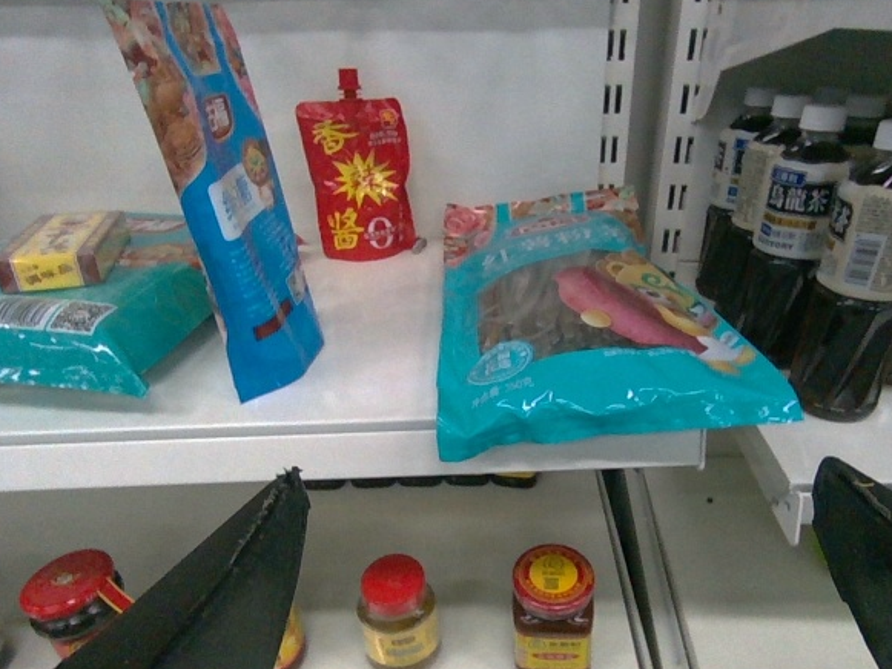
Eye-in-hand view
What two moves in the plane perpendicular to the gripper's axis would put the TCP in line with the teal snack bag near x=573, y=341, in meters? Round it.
0.04 m to the right; 0.11 m down
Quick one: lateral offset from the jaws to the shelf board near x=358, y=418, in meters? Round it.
0.09 m to the left
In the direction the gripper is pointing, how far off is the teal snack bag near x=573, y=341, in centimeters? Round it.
approximately 26 cm
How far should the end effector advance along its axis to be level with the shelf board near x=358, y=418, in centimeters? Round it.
approximately 24 cm
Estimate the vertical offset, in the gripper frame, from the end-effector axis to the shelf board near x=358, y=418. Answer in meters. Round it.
0.16 m down
